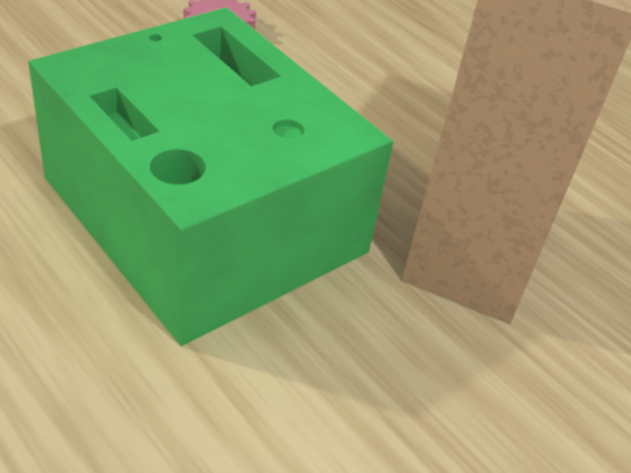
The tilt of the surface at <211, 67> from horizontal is 0 deg.
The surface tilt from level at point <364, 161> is 90 deg.
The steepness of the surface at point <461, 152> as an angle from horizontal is 90 deg.
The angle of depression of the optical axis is 43 deg.
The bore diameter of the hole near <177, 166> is 0.02 metres.
